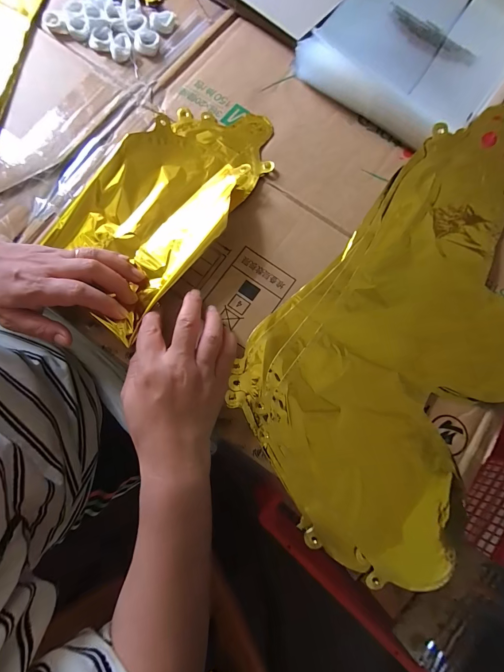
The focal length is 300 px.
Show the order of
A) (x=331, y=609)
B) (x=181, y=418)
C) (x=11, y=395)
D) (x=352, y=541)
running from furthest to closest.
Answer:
(x=331, y=609) → (x=11, y=395) → (x=352, y=541) → (x=181, y=418)

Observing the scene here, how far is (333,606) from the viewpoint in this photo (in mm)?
1019

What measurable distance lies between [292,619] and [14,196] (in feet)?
4.361

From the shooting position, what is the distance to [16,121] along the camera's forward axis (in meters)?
0.332

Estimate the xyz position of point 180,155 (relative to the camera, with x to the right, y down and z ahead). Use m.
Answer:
(-0.078, -0.196, 0.323)

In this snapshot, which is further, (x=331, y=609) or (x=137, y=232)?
(x=331, y=609)

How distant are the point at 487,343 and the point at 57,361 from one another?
49.7 centimetres

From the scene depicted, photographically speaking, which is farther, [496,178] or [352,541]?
[496,178]

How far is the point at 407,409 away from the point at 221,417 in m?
0.178

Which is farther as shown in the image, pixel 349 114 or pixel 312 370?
pixel 349 114

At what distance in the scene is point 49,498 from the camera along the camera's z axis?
0.298 m

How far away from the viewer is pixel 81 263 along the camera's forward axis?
25.9 cm

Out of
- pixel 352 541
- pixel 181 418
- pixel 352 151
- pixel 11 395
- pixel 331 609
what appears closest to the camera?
pixel 181 418

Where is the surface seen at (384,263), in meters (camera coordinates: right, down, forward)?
(0.136, -0.074, 0.312)

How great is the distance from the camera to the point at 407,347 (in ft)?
0.980

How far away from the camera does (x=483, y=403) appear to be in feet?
0.964

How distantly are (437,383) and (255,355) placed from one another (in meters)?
0.179

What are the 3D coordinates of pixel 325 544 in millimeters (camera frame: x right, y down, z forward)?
(65, 185, 263)

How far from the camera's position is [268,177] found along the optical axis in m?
0.333

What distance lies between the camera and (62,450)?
33.1 cm

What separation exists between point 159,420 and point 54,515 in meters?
0.214

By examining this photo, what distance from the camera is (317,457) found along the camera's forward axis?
0.905 ft

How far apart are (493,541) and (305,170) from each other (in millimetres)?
713
